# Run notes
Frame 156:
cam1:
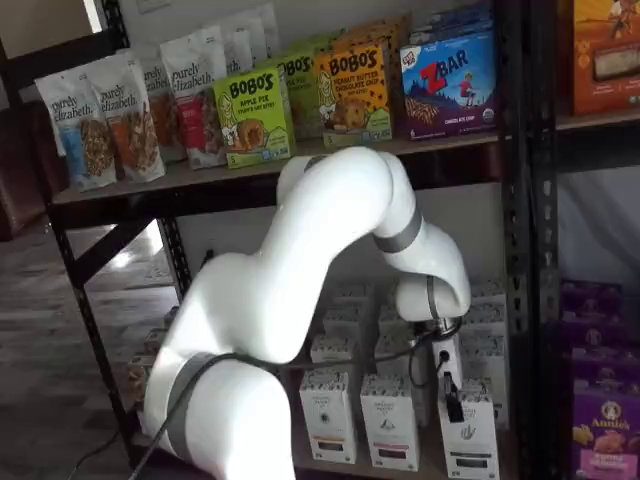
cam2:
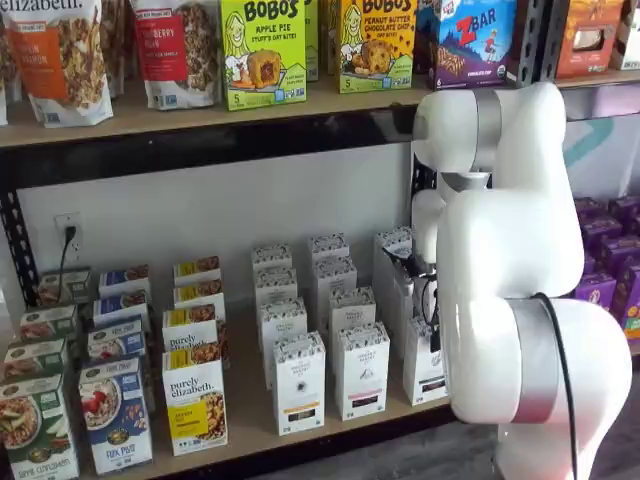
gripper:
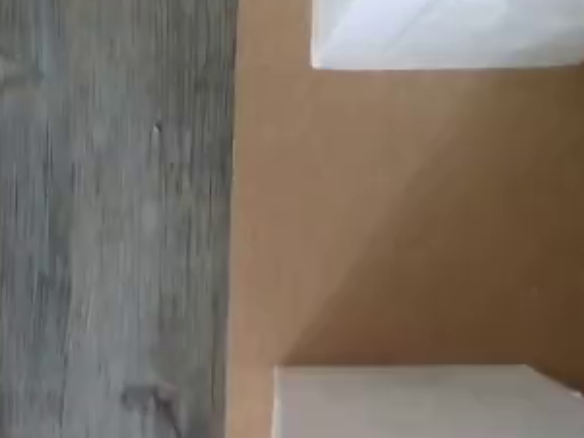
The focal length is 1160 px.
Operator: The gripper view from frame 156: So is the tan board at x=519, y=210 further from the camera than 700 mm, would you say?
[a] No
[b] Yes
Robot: a
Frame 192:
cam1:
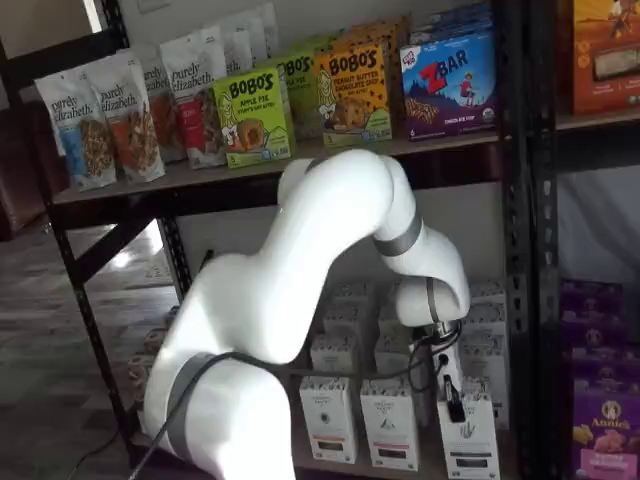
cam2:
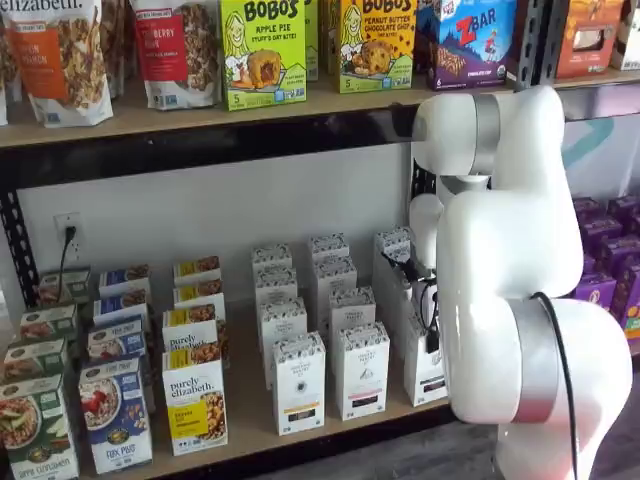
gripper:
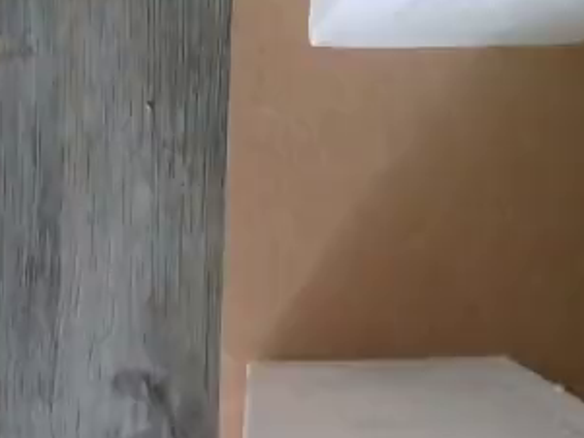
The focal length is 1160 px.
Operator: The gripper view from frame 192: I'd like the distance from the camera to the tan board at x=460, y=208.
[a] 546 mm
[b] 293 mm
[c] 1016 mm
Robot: b
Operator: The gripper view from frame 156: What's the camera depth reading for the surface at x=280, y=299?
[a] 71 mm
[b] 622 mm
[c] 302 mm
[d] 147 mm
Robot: c
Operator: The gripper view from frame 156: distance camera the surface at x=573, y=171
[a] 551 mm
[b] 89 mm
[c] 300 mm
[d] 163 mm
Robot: c
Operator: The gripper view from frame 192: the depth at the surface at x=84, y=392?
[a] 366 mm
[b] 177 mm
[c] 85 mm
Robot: a
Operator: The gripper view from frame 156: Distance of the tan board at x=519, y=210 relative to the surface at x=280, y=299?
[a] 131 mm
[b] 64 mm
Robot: b
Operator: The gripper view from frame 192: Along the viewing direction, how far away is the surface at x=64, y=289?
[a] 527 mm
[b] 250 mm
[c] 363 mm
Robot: c
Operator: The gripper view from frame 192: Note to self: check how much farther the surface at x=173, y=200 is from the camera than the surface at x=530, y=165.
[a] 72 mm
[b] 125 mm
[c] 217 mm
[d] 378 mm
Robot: a
